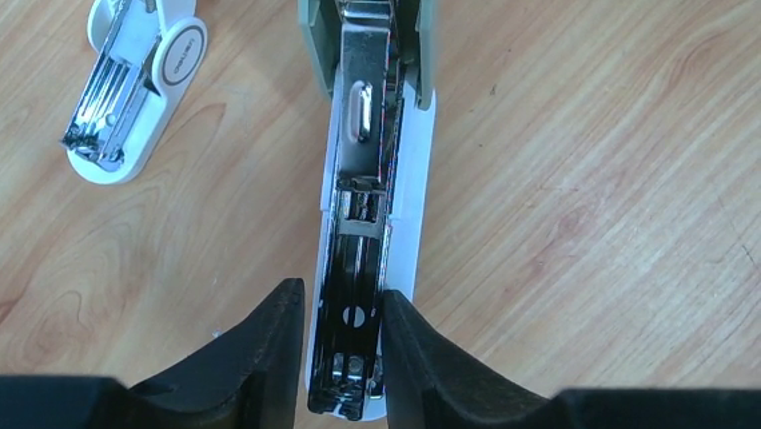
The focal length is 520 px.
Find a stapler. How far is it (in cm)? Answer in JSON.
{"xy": [144, 31], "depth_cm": 16.0}
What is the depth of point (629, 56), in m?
0.163
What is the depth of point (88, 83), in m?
0.168
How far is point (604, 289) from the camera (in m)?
0.169
